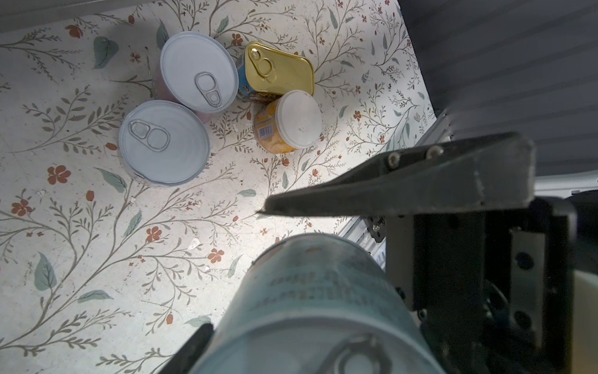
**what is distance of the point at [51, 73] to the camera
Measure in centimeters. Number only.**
25.7

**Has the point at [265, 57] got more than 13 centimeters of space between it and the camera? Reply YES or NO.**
YES

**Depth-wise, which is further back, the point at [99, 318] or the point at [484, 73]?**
point at [484, 73]

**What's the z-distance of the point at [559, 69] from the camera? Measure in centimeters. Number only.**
48.4

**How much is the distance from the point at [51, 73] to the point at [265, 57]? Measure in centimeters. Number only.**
20.5

